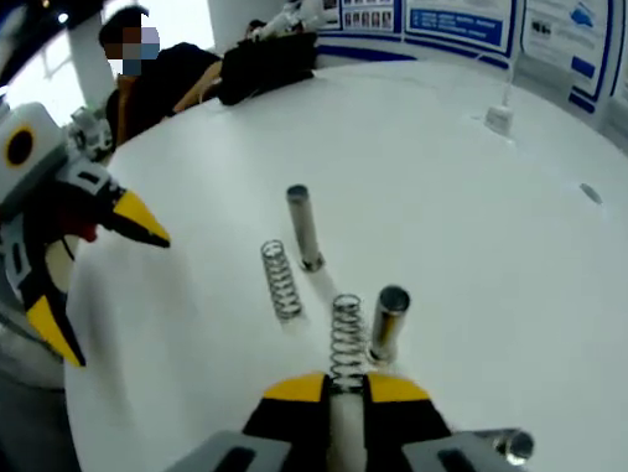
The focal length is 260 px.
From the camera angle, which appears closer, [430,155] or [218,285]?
[218,285]

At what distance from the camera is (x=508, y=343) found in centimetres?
11.0

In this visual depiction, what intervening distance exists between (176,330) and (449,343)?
168 millimetres

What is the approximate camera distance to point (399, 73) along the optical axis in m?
0.544

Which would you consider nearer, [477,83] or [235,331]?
[235,331]

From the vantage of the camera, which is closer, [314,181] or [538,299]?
[538,299]

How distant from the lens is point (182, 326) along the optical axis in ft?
0.488

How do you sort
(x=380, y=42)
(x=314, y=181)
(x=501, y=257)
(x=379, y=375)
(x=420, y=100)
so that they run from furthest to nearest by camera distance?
(x=380, y=42) → (x=420, y=100) → (x=314, y=181) → (x=501, y=257) → (x=379, y=375)

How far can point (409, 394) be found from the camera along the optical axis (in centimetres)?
7.5

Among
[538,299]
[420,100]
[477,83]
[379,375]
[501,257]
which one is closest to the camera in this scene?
[379,375]

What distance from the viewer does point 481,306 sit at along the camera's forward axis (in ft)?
0.426

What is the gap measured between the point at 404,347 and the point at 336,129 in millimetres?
270

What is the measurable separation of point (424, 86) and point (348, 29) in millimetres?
3326

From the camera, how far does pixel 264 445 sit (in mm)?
50

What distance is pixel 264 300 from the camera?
15.6cm

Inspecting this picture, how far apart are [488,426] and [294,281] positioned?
0.466ft

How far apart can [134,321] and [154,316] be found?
2.2 cm

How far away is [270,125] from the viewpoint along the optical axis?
348 mm

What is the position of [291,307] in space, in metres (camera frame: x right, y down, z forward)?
(-0.014, 0.042, 0.149)

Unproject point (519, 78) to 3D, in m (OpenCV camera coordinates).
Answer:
(1.312, -1.106, 1.090)

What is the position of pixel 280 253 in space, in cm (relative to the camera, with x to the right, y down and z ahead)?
(-2.3, 1.2, 17.5)

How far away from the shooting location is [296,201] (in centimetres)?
12.8

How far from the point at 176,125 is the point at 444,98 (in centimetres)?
53.2
